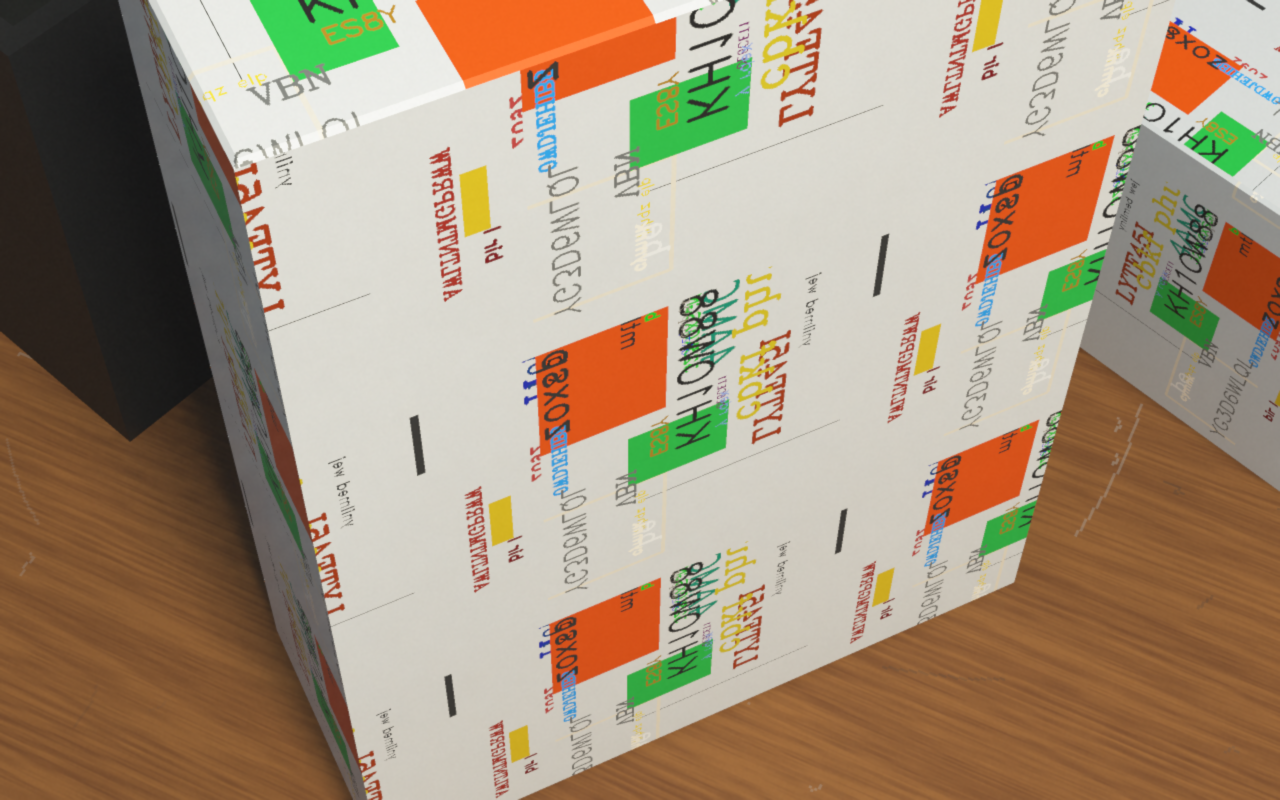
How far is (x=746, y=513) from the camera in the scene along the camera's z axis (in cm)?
39.6

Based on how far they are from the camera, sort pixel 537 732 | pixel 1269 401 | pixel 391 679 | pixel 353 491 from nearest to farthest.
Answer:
pixel 353 491, pixel 391 679, pixel 537 732, pixel 1269 401

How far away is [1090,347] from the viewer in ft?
1.660

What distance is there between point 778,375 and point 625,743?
0.111 m

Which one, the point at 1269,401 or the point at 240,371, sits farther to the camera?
the point at 1269,401

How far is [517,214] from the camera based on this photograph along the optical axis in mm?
303

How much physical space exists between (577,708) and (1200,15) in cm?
19.1

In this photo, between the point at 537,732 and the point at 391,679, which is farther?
the point at 537,732

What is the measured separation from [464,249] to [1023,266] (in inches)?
4.43

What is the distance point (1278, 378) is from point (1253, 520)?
0.036 metres

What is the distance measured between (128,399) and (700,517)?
6.04 inches

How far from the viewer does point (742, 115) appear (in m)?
0.309

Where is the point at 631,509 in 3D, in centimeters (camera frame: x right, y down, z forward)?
(-0.1, 1.8, 37.7)

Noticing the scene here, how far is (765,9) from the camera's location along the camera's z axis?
0.294 meters

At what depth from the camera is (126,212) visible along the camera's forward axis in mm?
446

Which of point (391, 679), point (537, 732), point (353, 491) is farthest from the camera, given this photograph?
point (537, 732)

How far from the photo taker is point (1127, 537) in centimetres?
48.1

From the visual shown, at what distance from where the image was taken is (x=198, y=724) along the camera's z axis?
454mm

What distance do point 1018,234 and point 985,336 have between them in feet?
0.086

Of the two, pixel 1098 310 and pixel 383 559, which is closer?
pixel 383 559

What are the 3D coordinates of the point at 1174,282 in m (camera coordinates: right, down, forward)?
(0.111, -0.024, 0.470)

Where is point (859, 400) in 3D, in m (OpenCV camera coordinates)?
(0.037, 0.000, 0.384)

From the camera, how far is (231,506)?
1.587ft
